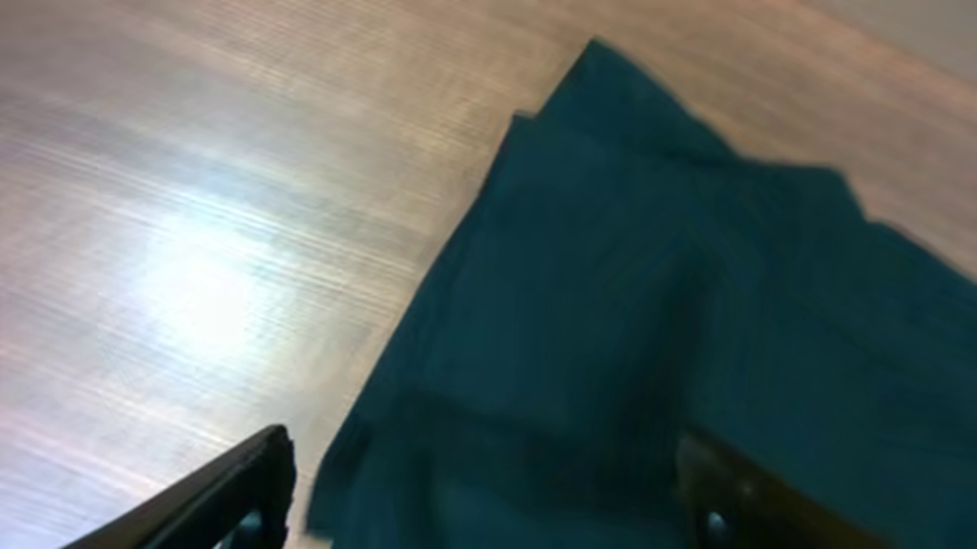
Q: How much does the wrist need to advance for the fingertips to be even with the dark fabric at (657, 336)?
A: ~13.3 cm.
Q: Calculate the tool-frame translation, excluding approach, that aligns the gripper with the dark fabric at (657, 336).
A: 8.2 cm to the right; 6.1 cm down.
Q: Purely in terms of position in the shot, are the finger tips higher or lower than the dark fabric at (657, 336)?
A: Lower.
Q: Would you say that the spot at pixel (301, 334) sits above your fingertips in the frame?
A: Yes.
